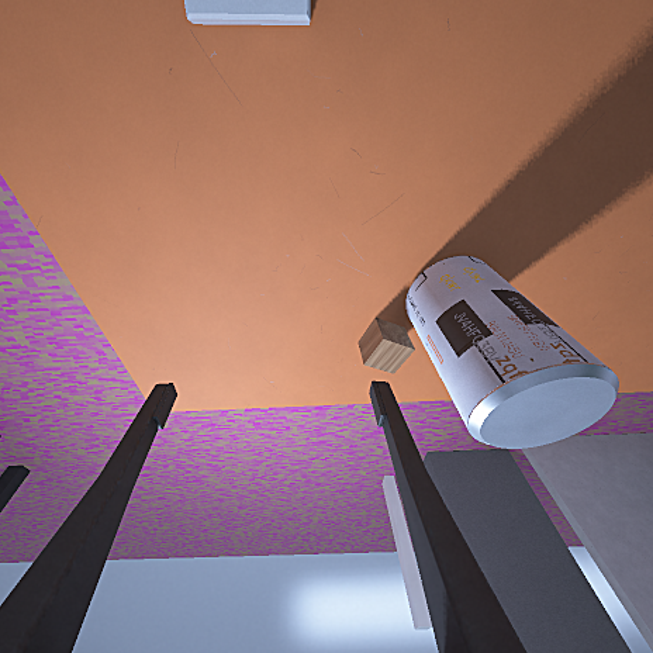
Query: Which of these is closer to the viewer: the can seen at (505, 358) or the block seen at (384, 345)?
Options: the block | the can
Result: the can
Query: Can you see whether pixel (344, 92) or pixel (366, 462) is farther from the camera?
Options: pixel (366, 462) | pixel (344, 92)
Result: pixel (366, 462)
Query: Along the viewing direction, how far away is pixel (536, 45)?
Options: 11.7 inches | 6.5 inches
Result: 6.5 inches
